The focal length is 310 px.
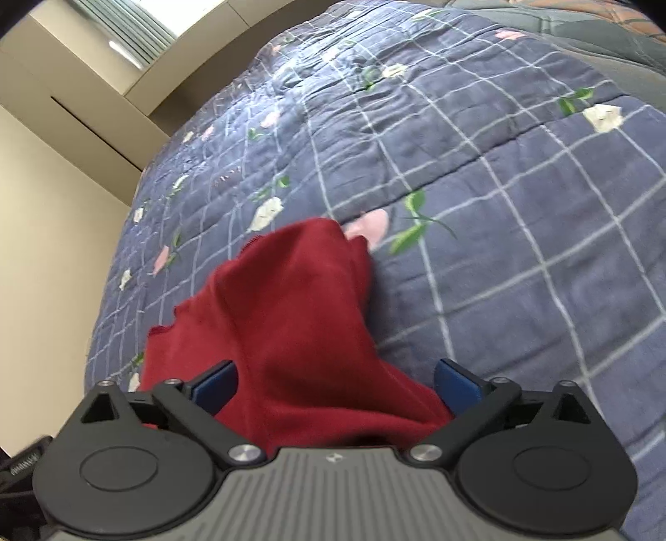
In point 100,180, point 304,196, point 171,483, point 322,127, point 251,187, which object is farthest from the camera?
point 100,180

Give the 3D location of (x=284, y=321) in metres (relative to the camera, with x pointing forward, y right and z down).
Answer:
(0.157, -0.027, 0.016)

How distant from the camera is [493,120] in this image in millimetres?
220

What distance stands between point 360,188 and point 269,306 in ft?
0.492

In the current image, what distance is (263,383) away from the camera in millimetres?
149

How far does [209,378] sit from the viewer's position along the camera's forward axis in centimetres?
10.6

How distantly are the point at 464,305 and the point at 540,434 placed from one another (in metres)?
0.123

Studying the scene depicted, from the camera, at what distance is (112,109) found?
1.096 meters

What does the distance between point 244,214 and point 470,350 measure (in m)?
0.314

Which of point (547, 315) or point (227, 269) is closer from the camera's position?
point (547, 315)

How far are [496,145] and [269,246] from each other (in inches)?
7.83

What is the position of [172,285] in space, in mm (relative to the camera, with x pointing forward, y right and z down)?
(393, -234, -6)

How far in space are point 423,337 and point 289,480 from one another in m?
0.139

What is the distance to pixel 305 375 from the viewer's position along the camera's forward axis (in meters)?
0.138

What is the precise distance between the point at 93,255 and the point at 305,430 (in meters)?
1.744

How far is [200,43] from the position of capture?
101.3cm

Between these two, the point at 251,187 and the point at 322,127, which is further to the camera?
the point at 251,187

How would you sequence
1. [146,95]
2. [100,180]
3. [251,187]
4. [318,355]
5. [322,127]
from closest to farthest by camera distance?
[318,355] < [322,127] < [251,187] < [146,95] < [100,180]

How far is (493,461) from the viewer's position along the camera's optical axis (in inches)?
1.96

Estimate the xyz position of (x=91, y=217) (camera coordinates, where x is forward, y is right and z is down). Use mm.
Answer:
(1316, -1404, -417)

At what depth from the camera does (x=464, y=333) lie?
6.47 inches

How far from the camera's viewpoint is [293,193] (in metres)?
0.324

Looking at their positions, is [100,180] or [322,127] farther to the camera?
[100,180]
